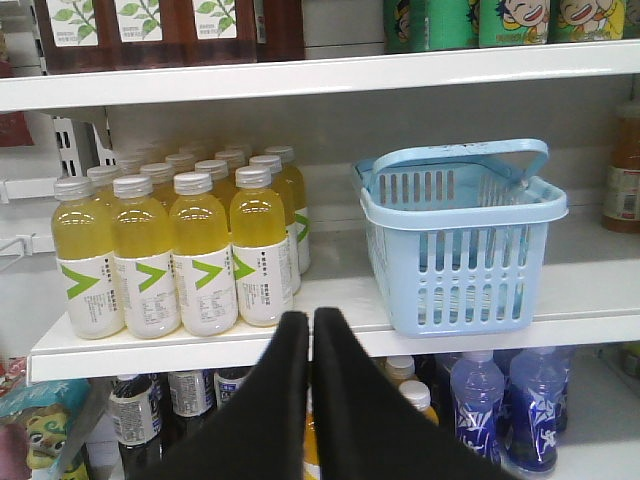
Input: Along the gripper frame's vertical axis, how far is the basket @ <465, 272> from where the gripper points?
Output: down by 161 mm
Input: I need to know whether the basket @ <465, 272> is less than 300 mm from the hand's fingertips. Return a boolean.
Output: false
